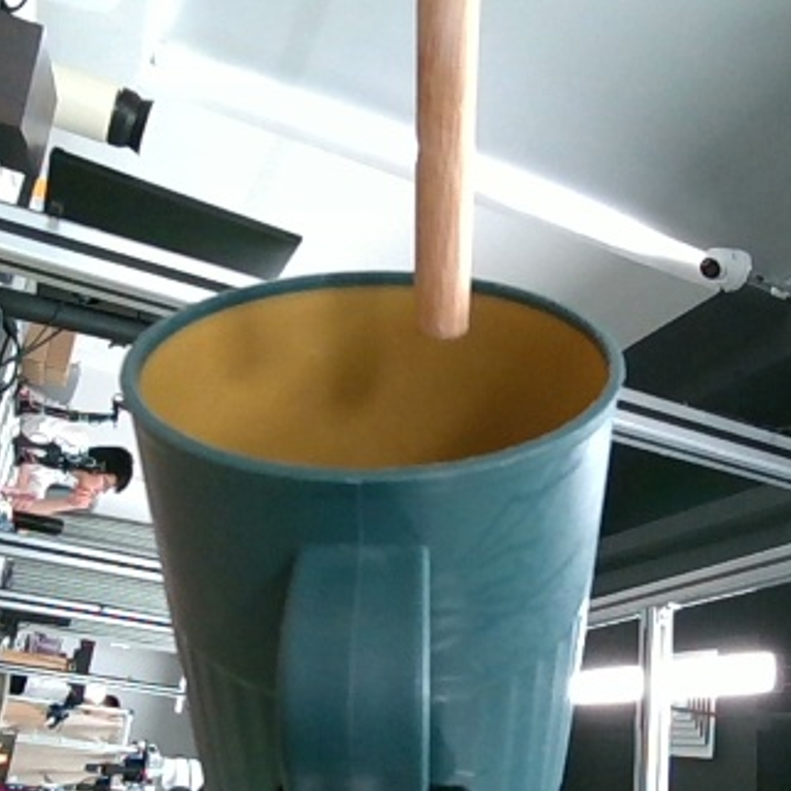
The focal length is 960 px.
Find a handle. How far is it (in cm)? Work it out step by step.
Position in the image: (354, 627)
Opposite edges: (283, 776), (426, 776)
Size in pixels = 426 − 283 = 143 px
Real size ≈ 1.7 cm
Depth = focal length × real size / size in pixels = 960 × 1.7 / 143 = 11.4 cm
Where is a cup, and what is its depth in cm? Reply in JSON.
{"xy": [377, 494], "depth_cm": 11.7}
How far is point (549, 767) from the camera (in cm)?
15.7
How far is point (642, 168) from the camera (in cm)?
341.9
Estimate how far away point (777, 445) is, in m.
0.97
